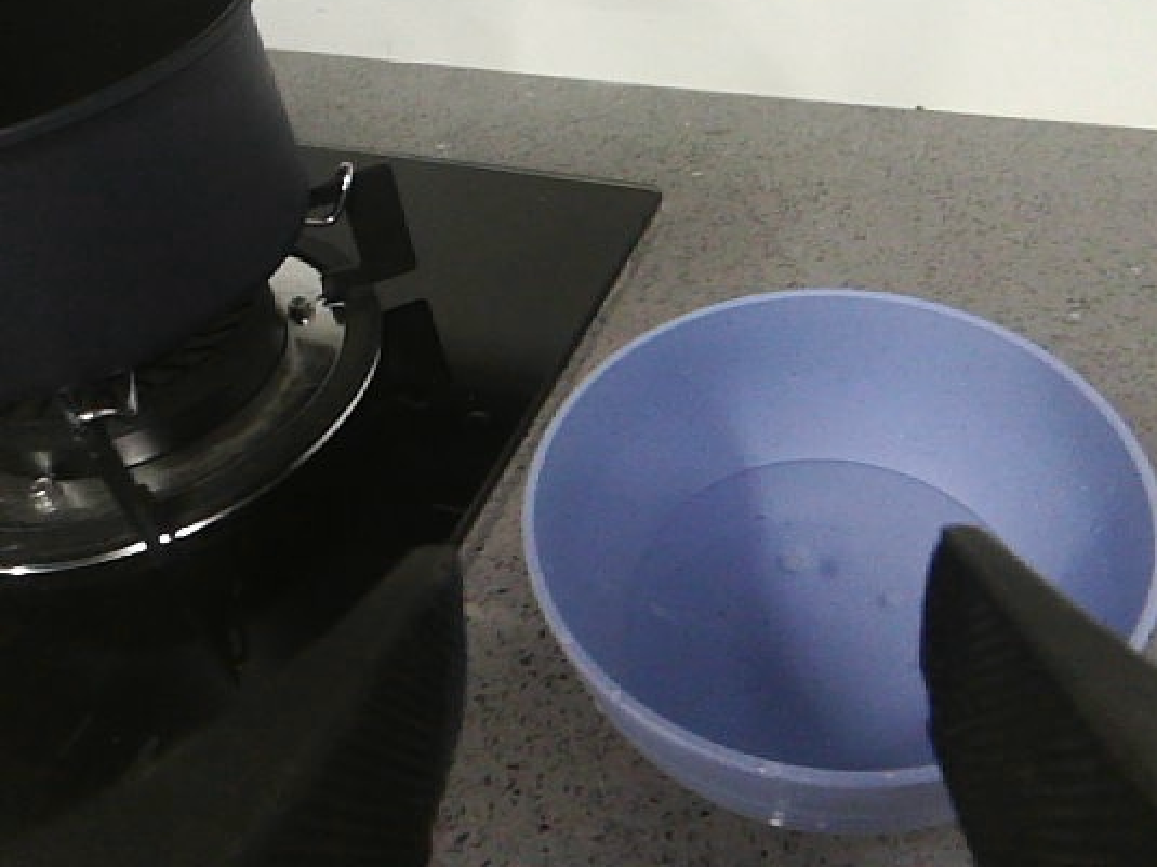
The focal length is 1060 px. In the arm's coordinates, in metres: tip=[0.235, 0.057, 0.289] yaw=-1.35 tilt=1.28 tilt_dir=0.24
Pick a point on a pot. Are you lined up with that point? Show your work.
Pot: pixel (152, 169)
Going straight down, the gripper lands: below the picture
Gap right in the picture ~ -0.144 m
Gap up in the picture ~ 0.178 m
Picture right, in the arm's axes = (cos(yaw), sin(yaw)) = (cos(-1.35), sin(-1.35)) = (0.219, -0.976)
Picture up, in the arm's axes = (-sin(yaw), cos(yaw)) = (0.976, 0.219)
Move = gap right * picture right + gap up * picture up = -0.144 * (0.219, -0.976) + 0.178 * (0.976, 0.219) = (0.142, 0.180) m
New position = tip + move = (0.235, 0.057) + (0.142, 0.180) = (0.377, 0.237) m
Length of the move = sqrt(0.142**2 + 0.180**2) = 0.229 m
Lined up (within 0.02 m)? 0.229 >= 0.02, so no
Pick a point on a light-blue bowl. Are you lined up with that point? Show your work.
Light-blue bowl: pixel (747, 487)
Going straight down, the gripper lands: below the picture
Gap right in the picture ~ 0.006 m
Gap up in the picture ~ 0.151 m
Picture right, in the arm's axes = (cos(yaw), sin(yaw)) = (cos(-1.35), sin(-1.35)) = (0.219, -0.976)
Picture up, in the arm's axes = (-sin(yaw), cos(yaw)) = (0.976, 0.219)
Move = gap right * picture right + gap up * picture up = 0.006 * (0.219, -0.976) + 0.151 * (0.976, 0.219) = (0.149, 0.027) m
New position = tip + move = (0.235, 0.057) + (0.149, 0.027) = (0.384, 0.084) m
Length of the move = sqrt(0.149**2 + 0.027**2) = 0.151 m
Lined up (within 0.02 m)? 0.151 >= 0.02, so no
